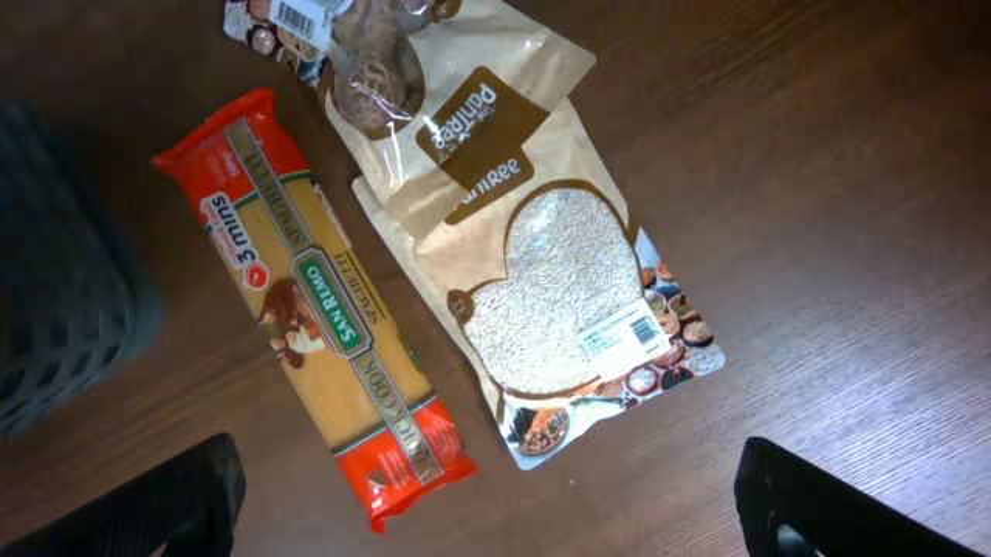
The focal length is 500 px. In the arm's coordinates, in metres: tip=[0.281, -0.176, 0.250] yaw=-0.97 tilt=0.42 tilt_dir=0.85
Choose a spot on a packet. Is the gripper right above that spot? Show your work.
Packet: at (236, 163)
Where the gripper would land: (532, 323)
Gap right in the picture ~ -0.203 m
Gap up in the picture ~ 0.107 m
Picture right, in the arm's axes = (cos(yaw), sin(yaw)) = (cos(-0.97), sin(-0.97)) = (0.565, -0.825)
Picture up, in the arm's axes = (-sin(yaw), cos(yaw)) = (0.825, 0.565)
Move = gap right * picture right + gap up * picture up = -0.203 * (0.565, -0.825) + 0.107 * (0.825, 0.565) = (-0.026, 0.228) m
New position = tip + move = (0.281, -0.176) + (-0.026, 0.228) = (0.255, 0.052) m
Length of the move = sqrt((-0.026)**2 + 0.228**2) = 0.229 m
Lined up (within 0.02 m)? 0.229 >= 0.02, so no
